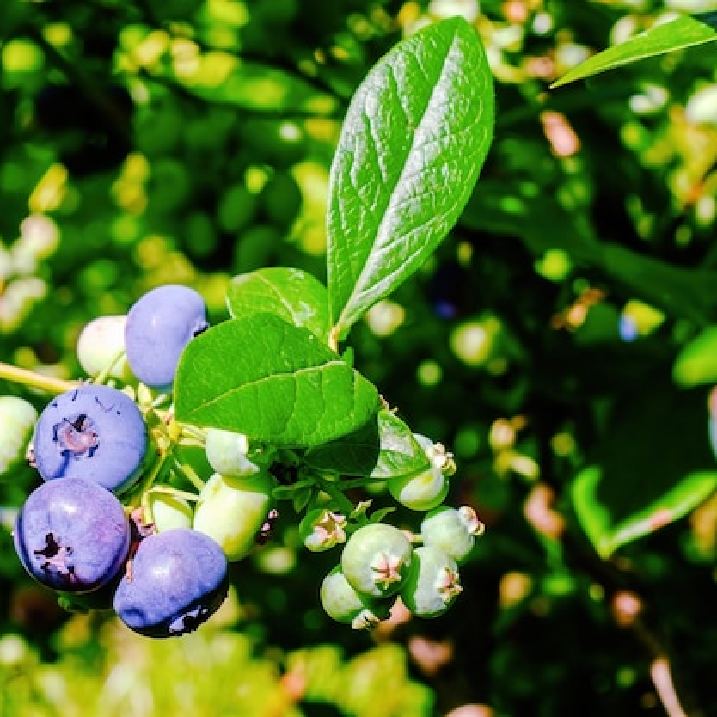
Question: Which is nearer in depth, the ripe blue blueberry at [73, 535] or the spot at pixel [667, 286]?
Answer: The ripe blue blueberry at [73, 535].

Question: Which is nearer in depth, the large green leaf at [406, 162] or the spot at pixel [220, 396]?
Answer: The spot at pixel [220, 396].

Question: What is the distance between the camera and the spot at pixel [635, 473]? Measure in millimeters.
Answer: Roughly 305 mm.

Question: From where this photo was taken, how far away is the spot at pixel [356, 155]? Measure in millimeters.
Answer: Roughly 242 mm.

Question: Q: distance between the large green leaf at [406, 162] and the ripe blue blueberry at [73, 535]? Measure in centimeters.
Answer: Roughly 6.9 cm.

